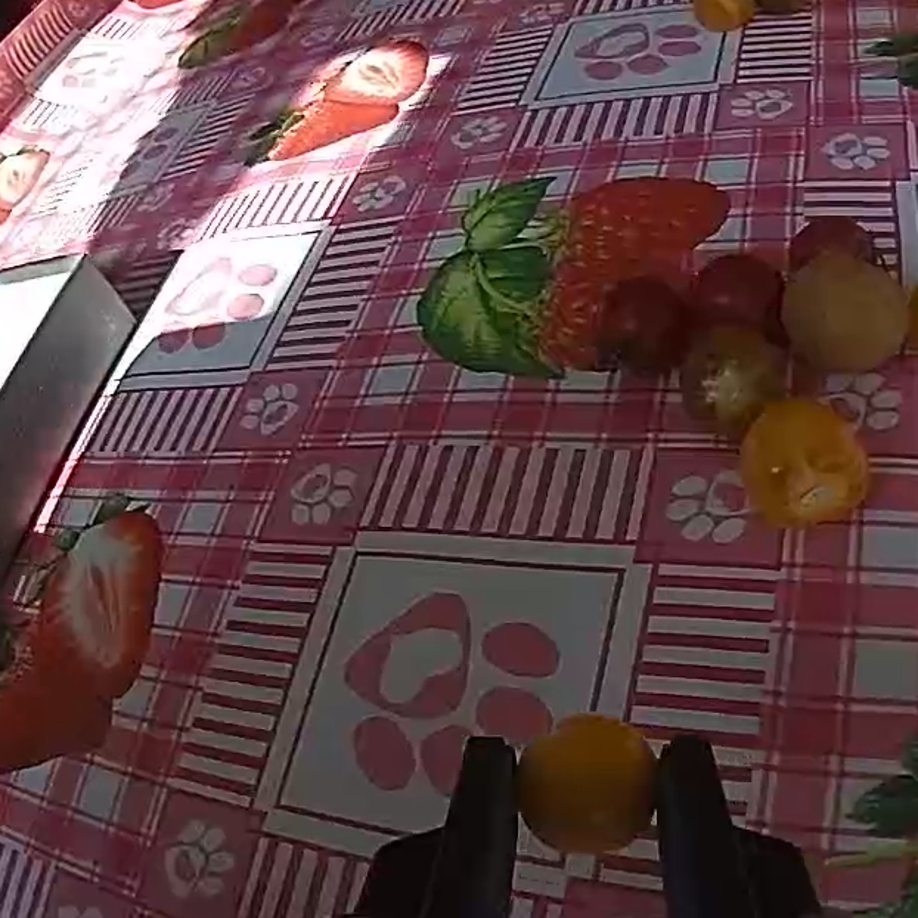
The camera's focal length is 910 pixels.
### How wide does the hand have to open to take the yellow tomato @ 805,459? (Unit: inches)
0.9 inches

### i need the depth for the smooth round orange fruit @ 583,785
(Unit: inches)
4.6 inches

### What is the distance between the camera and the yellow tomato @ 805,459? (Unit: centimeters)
16.4 centimeters

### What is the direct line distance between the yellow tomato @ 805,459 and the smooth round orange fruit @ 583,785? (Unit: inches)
3.1 inches

